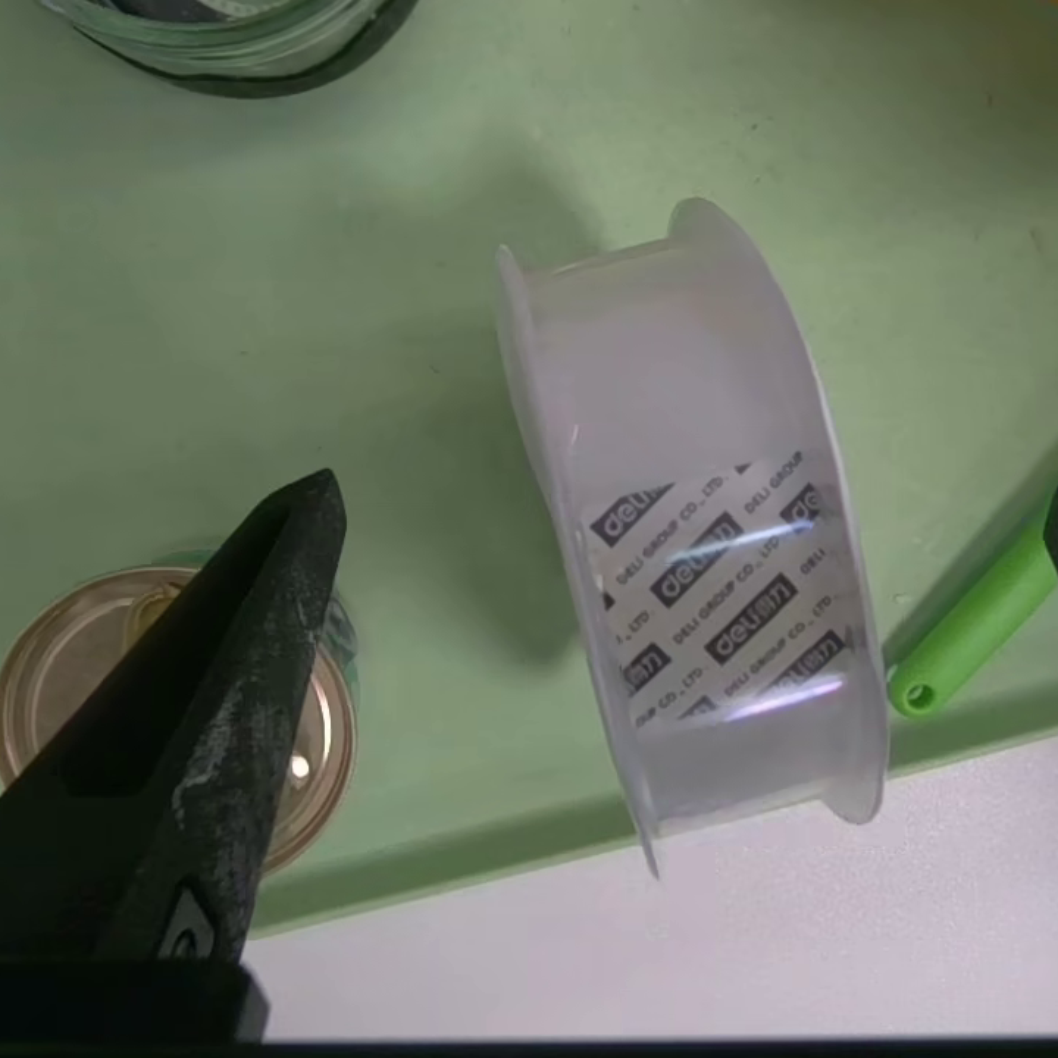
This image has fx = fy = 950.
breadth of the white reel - 3.6 centimetres
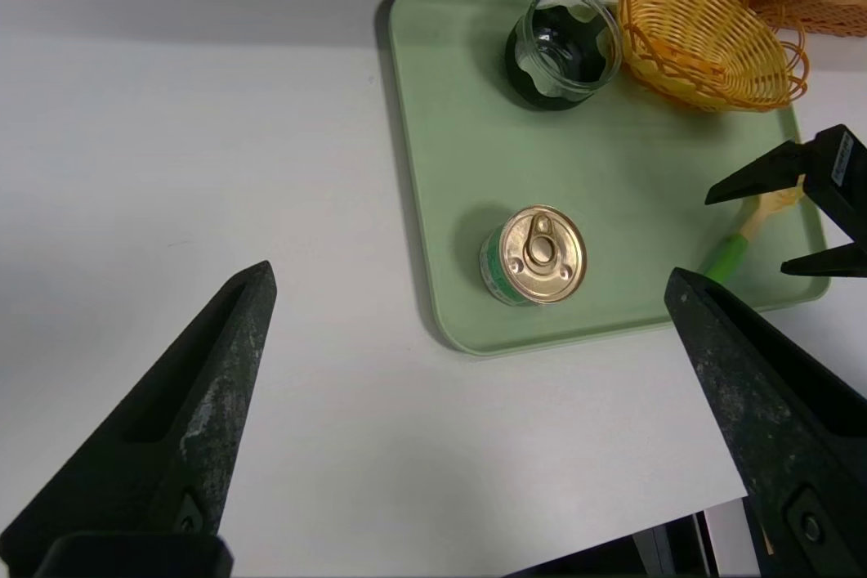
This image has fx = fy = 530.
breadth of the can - 7.0 centimetres
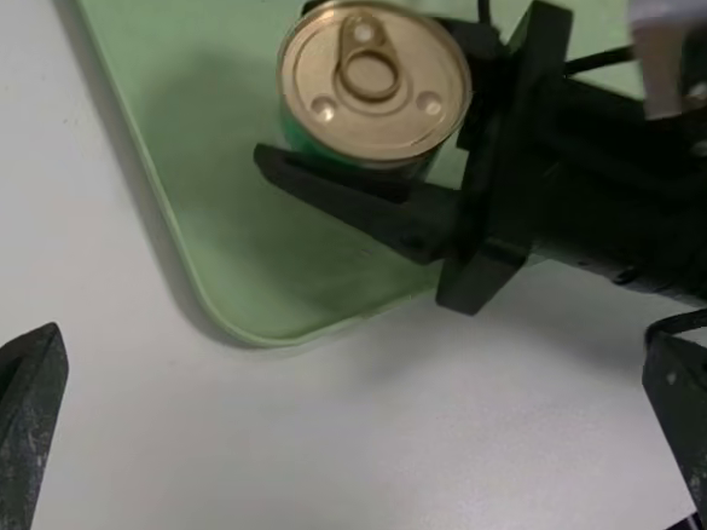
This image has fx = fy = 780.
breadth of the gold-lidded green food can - 6.8 centimetres
